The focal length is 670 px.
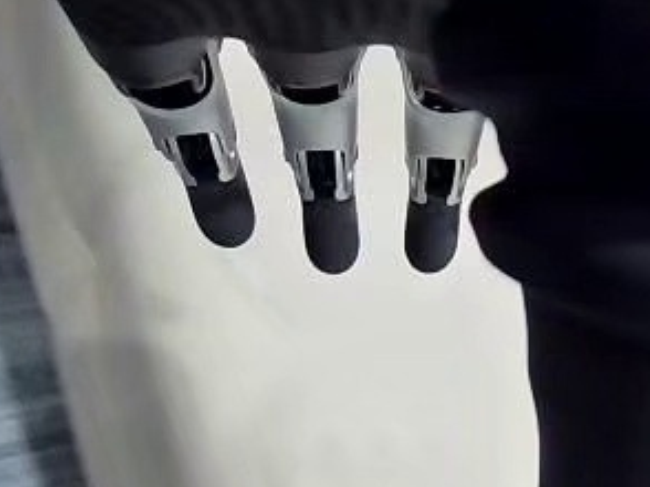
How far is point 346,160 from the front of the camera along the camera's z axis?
0.168 meters

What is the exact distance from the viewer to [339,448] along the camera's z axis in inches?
11.85

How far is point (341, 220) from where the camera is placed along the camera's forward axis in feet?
0.587

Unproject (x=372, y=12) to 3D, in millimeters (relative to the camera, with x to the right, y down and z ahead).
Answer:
(7, -29, 92)

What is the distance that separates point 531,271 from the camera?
58 millimetres

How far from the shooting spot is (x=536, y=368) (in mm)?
65

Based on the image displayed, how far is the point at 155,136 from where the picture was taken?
0.159 m

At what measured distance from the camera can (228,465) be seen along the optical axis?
1.000 ft

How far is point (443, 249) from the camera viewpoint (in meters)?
0.190

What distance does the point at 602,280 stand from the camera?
52mm

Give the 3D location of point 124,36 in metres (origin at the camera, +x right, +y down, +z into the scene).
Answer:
(-0.029, -0.031, 0.118)

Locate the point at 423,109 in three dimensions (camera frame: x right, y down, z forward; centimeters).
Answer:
(2.1, -2.8, 14.5)
